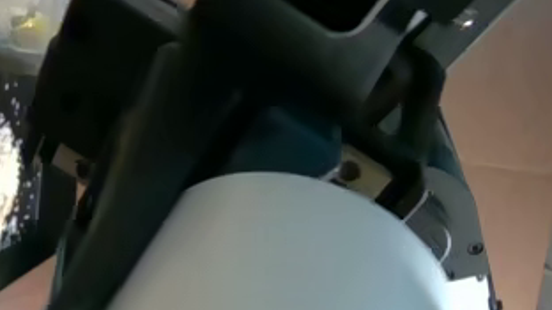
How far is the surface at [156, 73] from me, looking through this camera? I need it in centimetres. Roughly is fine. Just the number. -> 12
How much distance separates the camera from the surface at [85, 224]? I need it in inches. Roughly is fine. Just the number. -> 5
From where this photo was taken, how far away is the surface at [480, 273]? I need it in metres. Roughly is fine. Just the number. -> 0.22
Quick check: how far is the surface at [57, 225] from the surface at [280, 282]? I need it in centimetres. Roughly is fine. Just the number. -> 62
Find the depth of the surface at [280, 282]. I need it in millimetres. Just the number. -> 87
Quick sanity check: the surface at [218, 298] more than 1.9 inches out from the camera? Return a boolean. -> True
